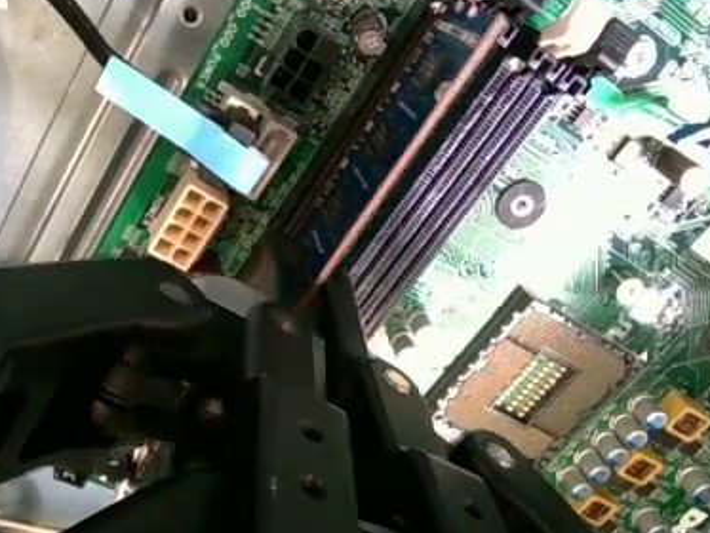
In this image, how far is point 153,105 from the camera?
5.62 inches

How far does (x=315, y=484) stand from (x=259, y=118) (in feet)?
0.312

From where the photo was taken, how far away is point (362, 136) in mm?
151

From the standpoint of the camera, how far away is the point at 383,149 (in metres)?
0.143

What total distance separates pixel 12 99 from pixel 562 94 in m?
0.121

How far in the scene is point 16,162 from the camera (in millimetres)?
171

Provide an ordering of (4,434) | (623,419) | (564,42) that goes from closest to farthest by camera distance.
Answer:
(4,434), (564,42), (623,419)

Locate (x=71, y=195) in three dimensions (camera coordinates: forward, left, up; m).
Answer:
(0.174, 0.068, 0.017)

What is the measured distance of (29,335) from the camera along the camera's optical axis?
0.081 m

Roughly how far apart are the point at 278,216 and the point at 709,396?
138 millimetres

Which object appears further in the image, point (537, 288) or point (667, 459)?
point (667, 459)

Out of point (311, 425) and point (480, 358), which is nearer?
point (311, 425)

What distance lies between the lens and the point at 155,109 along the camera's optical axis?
0.143m

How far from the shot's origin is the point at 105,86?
0.464 ft

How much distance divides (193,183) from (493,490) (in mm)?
84

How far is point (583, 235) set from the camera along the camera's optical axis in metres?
0.192

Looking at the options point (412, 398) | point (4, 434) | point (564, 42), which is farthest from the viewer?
point (564, 42)

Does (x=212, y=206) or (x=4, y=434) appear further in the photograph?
(x=212, y=206)

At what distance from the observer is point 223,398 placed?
10.8 cm

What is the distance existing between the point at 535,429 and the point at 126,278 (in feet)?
0.476

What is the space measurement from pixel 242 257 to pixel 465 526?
102mm

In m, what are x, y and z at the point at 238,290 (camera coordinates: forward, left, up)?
(0.133, 0.021, -0.004)

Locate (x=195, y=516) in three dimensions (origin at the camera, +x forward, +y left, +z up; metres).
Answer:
(0.077, 0.017, -0.027)
